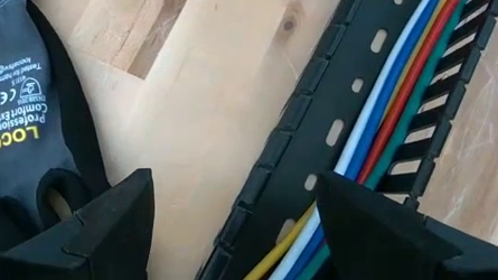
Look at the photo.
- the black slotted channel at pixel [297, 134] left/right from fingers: 3 cm right
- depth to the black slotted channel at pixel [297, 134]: 16 cm
